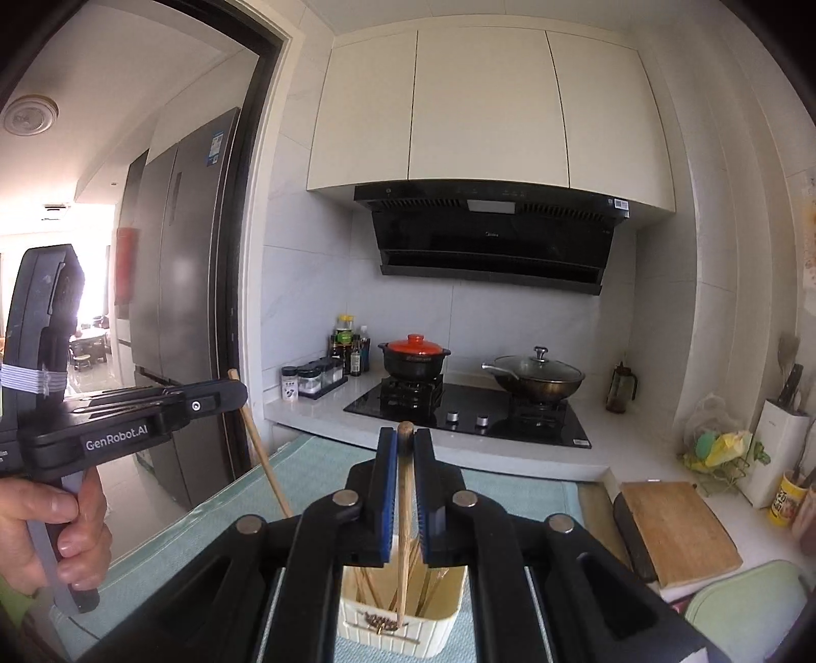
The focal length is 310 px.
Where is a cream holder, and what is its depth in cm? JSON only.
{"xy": [410, 620], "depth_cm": 24.3}
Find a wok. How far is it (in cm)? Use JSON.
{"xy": [536, 380], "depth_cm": 83.4}
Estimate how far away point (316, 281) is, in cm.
115.4
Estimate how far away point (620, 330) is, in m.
1.06
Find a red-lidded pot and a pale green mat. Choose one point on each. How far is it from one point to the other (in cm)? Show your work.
Red-lidded pot: pixel (414, 355), depth ≈ 99.9 cm
Pale green mat: pixel (316, 475), depth ≈ 69.2 cm
Difference in the image plane ≈ 37.5 cm
Depth difference = 99.9 - 69.2 = 30.7 cm
Straight-line distance = √(difference in the image plane² + depth difference²) = √(37.5² + 30.7²) = 48.5 cm
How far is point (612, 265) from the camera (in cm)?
103.3
